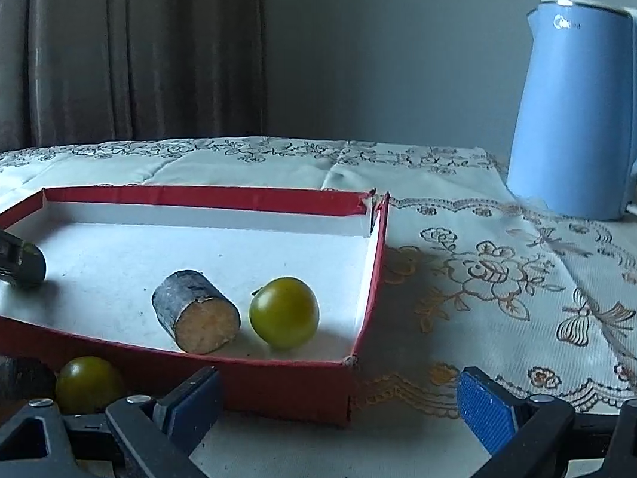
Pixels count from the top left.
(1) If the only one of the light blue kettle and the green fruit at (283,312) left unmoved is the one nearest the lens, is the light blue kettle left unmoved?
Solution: no
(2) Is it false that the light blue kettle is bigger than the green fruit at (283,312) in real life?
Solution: no
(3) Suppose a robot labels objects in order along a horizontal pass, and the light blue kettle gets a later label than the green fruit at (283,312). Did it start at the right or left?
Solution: left
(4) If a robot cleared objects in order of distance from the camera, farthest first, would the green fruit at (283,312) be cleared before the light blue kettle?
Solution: no
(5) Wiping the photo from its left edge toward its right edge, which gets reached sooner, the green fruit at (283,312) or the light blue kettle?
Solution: the green fruit
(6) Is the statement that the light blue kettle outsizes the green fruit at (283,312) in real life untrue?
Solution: no
